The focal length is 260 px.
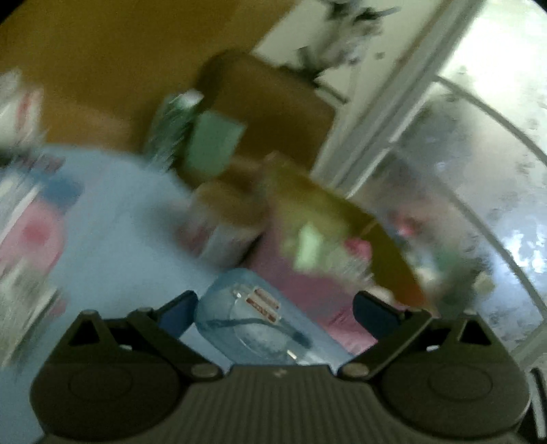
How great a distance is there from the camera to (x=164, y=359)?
2.54 inches

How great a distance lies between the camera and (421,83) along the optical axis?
0.566m

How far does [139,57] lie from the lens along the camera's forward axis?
0.274m

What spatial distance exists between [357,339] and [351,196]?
54.2cm

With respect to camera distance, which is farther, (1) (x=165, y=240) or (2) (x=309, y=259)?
(2) (x=309, y=259)

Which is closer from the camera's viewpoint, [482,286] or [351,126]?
[482,286]

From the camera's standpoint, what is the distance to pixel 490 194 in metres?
0.471

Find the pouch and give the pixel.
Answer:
(253, 328)

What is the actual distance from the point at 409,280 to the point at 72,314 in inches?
19.06

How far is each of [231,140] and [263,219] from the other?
194mm

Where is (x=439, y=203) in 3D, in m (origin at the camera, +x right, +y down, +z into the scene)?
(0.417, -0.082, 0.573)

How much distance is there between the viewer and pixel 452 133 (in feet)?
1.749

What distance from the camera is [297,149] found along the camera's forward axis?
57.2 cm

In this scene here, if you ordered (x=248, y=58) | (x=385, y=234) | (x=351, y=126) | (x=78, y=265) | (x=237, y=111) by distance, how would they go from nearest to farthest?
1. (x=78, y=265)
2. (x=248, y=58)
3. (x=237, y=111)
4. (x=385, y=234)
5. (x=351, y=126)

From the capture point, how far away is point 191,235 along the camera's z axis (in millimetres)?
248

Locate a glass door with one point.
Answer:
[478,171]

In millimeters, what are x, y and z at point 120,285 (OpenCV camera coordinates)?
(-133, 41, 178)

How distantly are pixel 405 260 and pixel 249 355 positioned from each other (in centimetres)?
42.5

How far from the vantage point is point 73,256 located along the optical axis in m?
0.164

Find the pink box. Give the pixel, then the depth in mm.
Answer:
(307, 283), 233 mm
